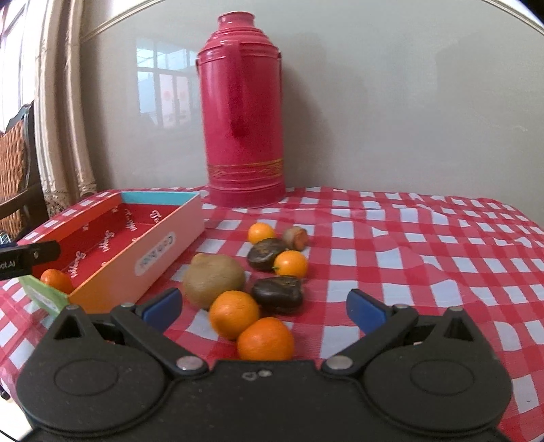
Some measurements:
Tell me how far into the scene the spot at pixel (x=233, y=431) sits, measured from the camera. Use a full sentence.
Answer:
The depth of the spot at pixel (x=233, y=431) is 0.036 m.
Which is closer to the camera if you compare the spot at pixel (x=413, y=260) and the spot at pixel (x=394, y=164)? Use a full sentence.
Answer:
In the comparison between the spot at pixel (x=413, y=260) and the spot at pixel (x=394, y=164), the closer to the camera is the spot at pixel (x=413, y=260).
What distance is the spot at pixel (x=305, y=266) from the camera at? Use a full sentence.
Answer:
The camera is separated from the spot at pixel (x=305, y=266) by 0.245 m.
